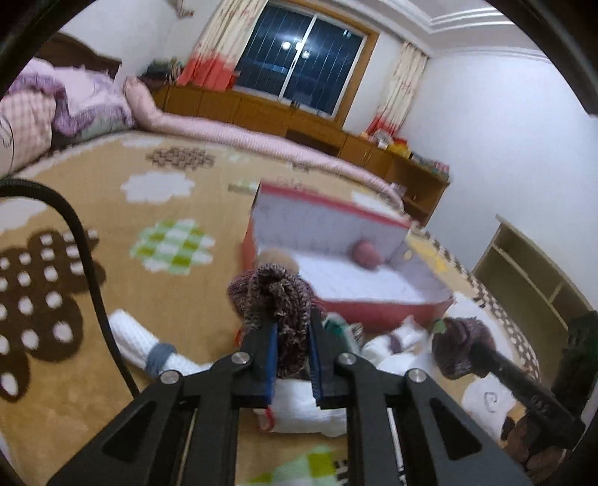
Judging from the image, how far is point (398,128) from the tan blanket at (112,209), in inches?
118.9 in.
What is the distance between the camera and the tan blanket at (112,209), in inches?
11.0 in.
the depth at point (271,164), in inches?
32.3 in.
Which object has the greater depth, point (271,293) or point (148,170)?
Point (148,170).
depth of point (398,128)
Measure in inches.
90.6 in.
How far does the camera sit from point (237,145), in inches?
35.6 in.
Based on this photo, what's the distance between point (237,145) and point (148,170), in inches?
21.7 in.
Can you tell me whether point (250,87) or point (335,352) is closer to the camera?
Point (335,352).
